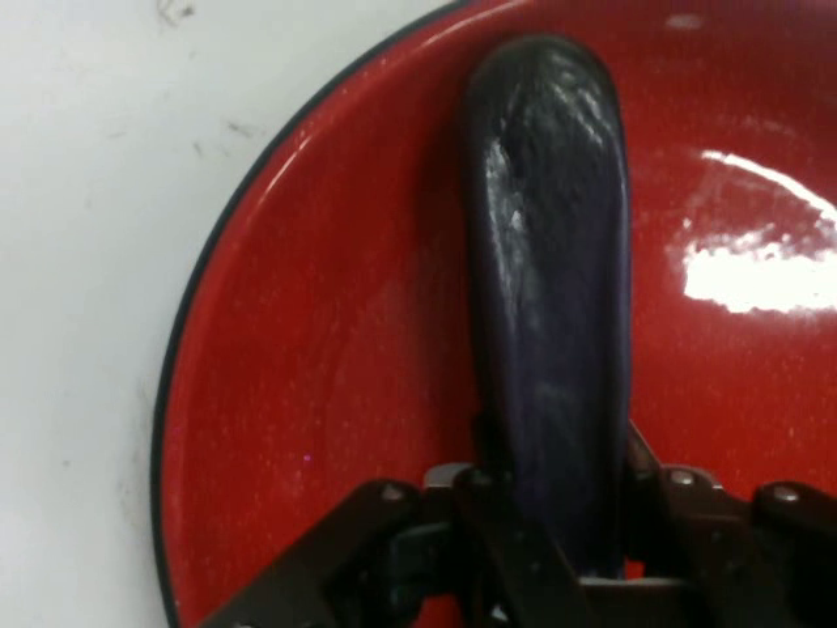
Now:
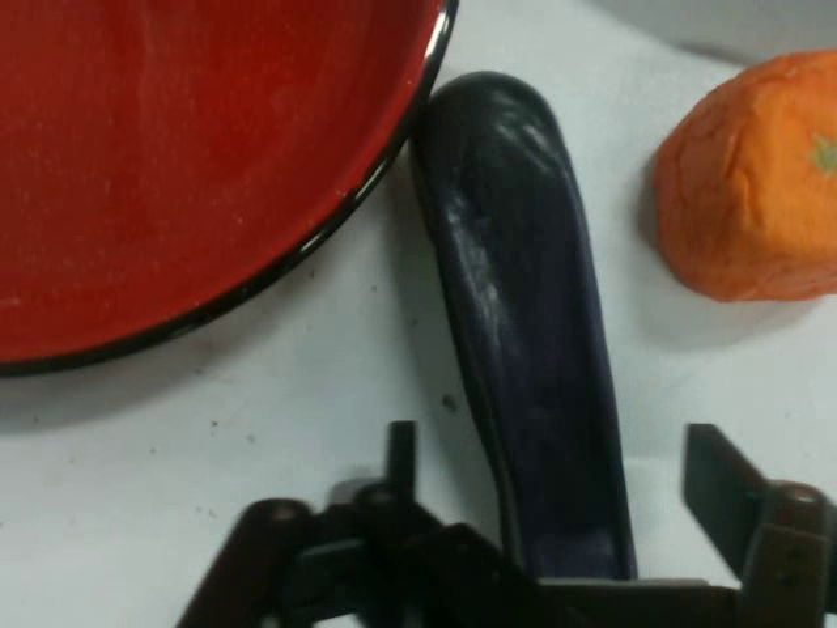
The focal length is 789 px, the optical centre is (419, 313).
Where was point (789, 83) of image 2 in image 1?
out of view
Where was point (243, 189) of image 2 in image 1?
out of view
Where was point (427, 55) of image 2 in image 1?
out of view
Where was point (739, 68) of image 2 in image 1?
out of view
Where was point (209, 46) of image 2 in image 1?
out of view
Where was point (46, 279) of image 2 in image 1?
out of view
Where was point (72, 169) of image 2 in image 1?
out of view
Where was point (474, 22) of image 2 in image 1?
out of view
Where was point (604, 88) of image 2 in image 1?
out of view
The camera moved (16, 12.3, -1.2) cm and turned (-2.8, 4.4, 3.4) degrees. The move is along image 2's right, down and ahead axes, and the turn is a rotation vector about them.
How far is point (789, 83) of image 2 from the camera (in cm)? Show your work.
Match in image 1: out of view, so can't triangulate
Depth ≈ 18.1 cm
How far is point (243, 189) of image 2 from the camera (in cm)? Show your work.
Match in image 1: out of view, so can't triangulate
Depth ≈ 22.4 cm
